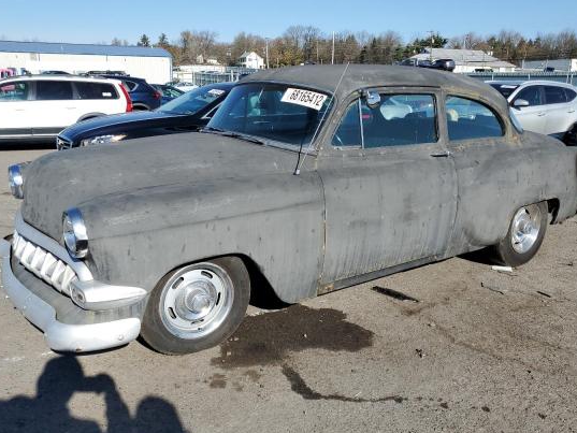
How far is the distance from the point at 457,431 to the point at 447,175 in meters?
2.07

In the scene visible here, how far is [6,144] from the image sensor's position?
493 inches

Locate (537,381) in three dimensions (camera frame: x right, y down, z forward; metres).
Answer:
(1.55, 1.03, 3.38)

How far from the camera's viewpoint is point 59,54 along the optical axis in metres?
48.5

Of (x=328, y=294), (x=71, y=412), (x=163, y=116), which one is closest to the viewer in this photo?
(x=71, y=412)

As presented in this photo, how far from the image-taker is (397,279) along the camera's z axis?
5.00 meters

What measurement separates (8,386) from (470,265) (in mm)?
4171

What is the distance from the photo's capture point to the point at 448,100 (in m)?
4.51

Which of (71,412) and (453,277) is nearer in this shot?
(71,412)

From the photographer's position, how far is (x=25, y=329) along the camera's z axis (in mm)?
3787

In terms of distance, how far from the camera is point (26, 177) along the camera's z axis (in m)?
3.83

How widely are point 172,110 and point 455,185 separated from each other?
5.49m

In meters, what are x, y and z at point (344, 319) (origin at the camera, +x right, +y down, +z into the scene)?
(0.43, 0.79, 4.14)

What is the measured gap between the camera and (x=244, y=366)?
135 inches

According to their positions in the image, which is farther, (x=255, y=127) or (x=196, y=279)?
(x=255, y=127)

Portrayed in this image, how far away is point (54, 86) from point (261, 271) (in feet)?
35.5

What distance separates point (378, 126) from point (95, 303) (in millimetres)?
2419

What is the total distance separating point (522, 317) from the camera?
430cm

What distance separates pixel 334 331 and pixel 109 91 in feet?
34.9

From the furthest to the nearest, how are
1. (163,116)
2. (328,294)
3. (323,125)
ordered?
(163,116), (328,294), (323,125)

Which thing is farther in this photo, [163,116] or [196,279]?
[163,116]

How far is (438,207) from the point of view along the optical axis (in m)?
4.27

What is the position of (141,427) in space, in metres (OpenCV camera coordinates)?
(-0.77, 1.10, 2.82)
